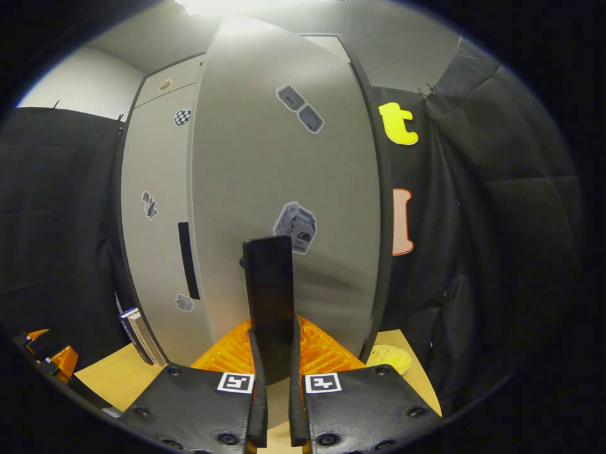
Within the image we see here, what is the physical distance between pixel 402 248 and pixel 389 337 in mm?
512

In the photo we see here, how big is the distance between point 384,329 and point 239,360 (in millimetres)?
1144

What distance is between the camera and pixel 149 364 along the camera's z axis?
480mm

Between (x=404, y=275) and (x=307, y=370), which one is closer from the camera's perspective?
(x=307, y=370)

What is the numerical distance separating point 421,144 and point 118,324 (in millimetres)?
2107

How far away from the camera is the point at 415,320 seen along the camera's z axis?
90.6 centimetres

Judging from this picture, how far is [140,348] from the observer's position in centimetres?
46.6

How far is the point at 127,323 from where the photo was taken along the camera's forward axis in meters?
0.45

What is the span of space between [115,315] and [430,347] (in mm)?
1975

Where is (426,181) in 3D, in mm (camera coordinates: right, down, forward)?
(605, -250, 843)

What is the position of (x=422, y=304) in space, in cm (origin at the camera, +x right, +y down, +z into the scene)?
(66.3, 45.9, 89.4)

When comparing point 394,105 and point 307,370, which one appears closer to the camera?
point 307,370

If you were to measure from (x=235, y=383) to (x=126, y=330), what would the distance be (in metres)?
0.82

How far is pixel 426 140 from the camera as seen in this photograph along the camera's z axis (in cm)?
81.3

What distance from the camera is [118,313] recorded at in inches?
29.88

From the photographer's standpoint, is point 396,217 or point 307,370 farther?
point 396,217

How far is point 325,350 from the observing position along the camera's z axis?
86mm

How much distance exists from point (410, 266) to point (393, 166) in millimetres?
538

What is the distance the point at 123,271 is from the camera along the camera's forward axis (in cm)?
79.9

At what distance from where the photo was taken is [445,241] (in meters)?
0.85

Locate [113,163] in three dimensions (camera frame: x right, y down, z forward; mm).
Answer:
(-1120, -462, 771)
